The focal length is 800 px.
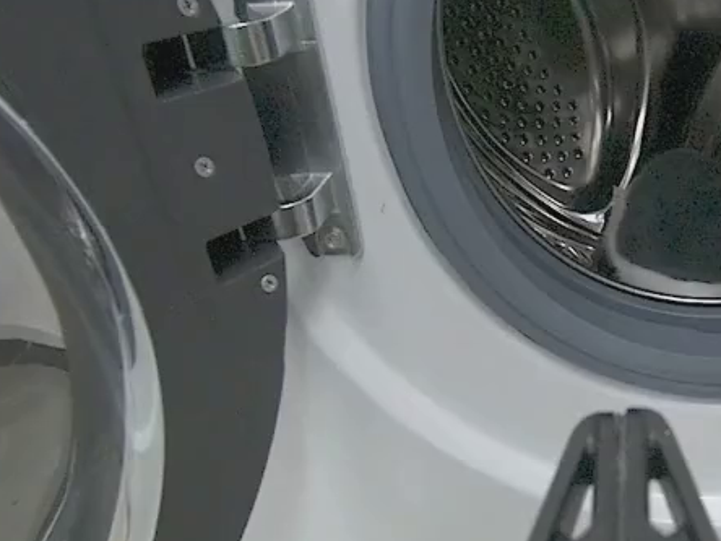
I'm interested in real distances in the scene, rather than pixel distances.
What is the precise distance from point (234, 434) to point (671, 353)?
0.217 metres

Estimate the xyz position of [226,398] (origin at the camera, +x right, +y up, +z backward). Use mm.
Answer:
(-55, -56, -367)

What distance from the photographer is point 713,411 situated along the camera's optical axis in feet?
1.317

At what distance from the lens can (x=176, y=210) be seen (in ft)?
1.102

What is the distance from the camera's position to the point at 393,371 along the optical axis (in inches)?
17.62

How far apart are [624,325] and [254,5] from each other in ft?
0.763

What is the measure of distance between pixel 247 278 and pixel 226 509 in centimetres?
10.5

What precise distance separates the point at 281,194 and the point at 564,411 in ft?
0.600

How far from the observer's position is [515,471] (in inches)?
17.43

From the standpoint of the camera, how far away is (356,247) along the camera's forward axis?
0.419m

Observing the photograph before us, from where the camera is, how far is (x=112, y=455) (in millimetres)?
267

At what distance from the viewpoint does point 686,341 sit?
415 mm

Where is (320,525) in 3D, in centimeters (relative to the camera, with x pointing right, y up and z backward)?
(-2.6, -15.3, -49.2)

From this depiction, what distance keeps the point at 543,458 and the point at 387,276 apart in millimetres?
136

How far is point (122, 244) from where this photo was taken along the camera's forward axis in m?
0.324

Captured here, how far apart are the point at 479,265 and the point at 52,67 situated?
0.193 metres

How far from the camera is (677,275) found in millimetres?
491

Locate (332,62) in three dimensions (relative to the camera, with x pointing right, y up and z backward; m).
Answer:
(-0.010, 0.091, -0.384)
